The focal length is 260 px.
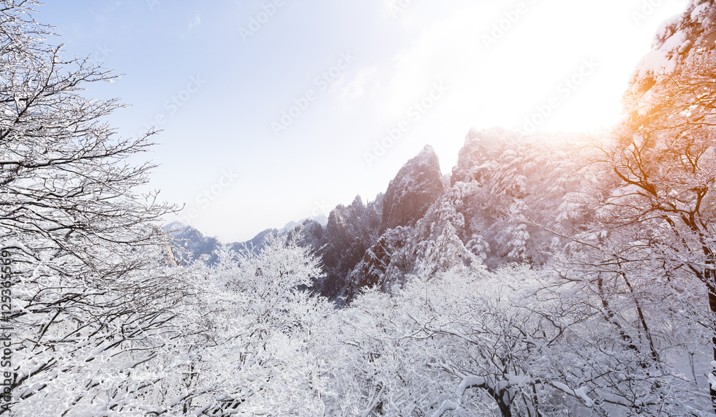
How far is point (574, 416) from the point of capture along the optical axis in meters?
10.0

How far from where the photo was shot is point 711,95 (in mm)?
5033

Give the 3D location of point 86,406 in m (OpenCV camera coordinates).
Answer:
(-4.62, 3.38, 4.34)

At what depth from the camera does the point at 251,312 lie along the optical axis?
1272 centimetres

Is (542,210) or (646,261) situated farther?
(542,210)

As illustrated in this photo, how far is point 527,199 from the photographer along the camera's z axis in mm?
41990

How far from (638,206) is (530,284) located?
11.4ft

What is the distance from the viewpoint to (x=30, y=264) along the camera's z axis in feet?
13.2

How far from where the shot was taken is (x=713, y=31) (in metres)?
5.43

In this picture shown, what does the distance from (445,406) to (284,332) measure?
1255cm

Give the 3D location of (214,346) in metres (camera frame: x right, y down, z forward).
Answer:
(-4.56, 4.40, 8.16)

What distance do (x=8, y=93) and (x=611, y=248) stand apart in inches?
473

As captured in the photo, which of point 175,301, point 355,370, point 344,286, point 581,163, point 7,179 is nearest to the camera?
point 7,179

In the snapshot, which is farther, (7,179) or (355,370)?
(355,370)

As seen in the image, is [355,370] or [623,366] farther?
[355,370]

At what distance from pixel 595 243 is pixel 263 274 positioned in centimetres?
1435

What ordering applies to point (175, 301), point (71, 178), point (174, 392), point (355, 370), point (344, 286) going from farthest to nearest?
point (344, 286)
point (355, 370)
point (174, 392)
point (175, 301)
point (71, 178)

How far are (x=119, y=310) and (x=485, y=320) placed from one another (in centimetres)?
910

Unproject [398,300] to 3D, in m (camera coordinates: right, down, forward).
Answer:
(4.38, 9.84, 27.56)

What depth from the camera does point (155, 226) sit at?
500 cm

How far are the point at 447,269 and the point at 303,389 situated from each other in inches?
1105

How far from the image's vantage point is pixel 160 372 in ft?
17.3

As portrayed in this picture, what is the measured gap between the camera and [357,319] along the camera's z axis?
2466cm
